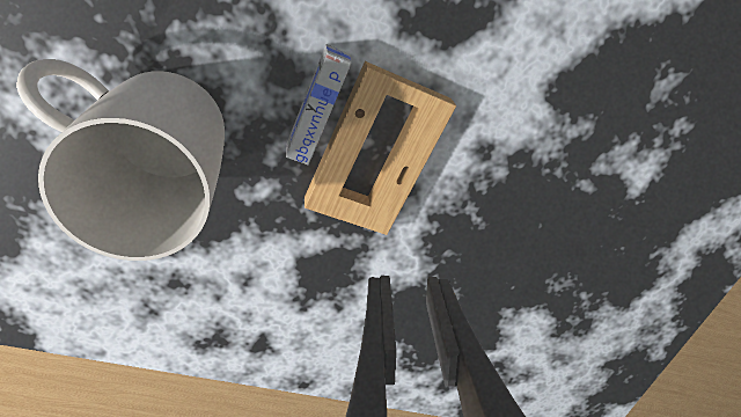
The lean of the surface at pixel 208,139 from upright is 1 deg.
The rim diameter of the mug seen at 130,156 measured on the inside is 8.8 cm.
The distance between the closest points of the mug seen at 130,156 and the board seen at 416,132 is 7.4 cm.
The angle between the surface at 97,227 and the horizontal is 90 deg.
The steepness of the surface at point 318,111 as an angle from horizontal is 0 deg.
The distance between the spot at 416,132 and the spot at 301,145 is 8.9 cm.
